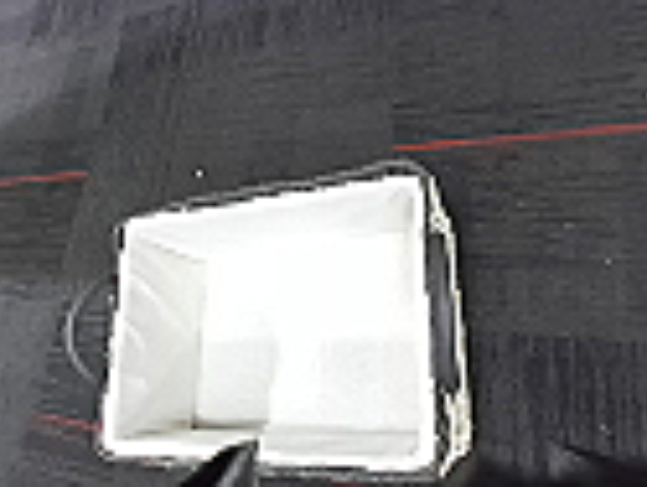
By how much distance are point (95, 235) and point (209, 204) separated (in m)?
0.267

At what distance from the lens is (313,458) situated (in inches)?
15.82

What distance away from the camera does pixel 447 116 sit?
623 millimetres

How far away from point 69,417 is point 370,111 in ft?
2.267

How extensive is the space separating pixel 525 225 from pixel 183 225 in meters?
0.413

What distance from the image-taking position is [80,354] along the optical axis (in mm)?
799

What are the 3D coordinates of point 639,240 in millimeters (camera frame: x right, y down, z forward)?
(347, -3, 486)

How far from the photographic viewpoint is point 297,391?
58.3 cm

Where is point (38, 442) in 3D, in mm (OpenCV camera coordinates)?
(-477, 334, 762)

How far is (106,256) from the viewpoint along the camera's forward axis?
2.695ft

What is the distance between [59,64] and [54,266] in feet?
1.647

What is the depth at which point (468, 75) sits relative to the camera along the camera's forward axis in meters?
0.627

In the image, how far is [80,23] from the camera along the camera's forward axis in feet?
3.504

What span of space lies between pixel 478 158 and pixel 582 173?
0.404ft

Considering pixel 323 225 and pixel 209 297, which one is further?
pixel 209 297

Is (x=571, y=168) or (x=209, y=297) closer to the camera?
(x=571, y=168)

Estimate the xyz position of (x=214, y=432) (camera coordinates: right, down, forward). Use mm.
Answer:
(-137, 239, 572)

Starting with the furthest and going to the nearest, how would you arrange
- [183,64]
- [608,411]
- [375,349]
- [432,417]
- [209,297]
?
[183,64] → [209,297] → [375,349] → [608,411] → [432,417]

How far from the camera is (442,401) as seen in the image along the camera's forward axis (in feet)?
1.235

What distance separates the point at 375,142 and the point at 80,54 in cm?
78.0

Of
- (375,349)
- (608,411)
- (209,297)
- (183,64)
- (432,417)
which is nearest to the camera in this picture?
(432,417)

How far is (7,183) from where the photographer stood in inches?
39.64

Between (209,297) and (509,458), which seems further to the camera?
(209,297)
